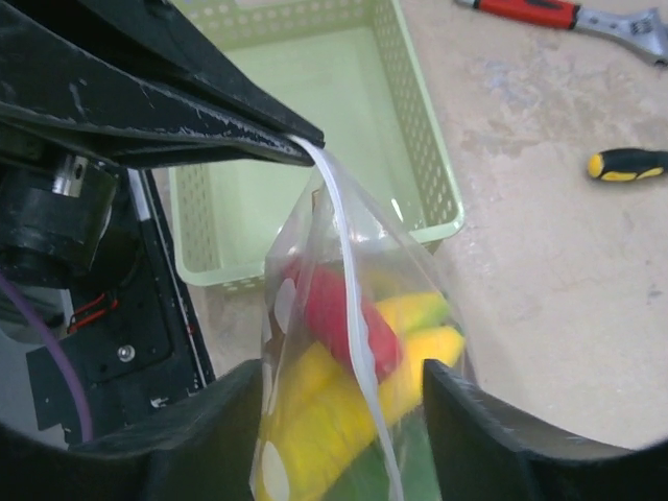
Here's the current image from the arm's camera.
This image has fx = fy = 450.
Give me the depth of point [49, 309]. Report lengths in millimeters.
394 mm
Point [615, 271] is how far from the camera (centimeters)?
38.5 cm
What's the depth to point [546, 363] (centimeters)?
36.2 cm
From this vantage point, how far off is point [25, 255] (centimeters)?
28.0 cm
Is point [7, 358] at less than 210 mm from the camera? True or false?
false
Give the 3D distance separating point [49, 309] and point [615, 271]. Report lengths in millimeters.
491 mm
